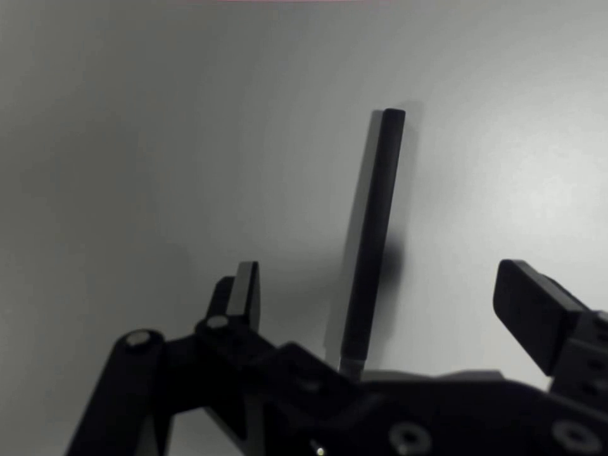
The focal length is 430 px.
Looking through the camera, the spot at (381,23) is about 19.1 cm away.
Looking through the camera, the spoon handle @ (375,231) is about 19.1 cm away.
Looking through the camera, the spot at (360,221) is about 20.1 cm away.
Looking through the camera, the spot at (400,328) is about 20.7 cm away.
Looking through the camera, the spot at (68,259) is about 20.1 cm away.
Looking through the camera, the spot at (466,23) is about 19.2 cm away.
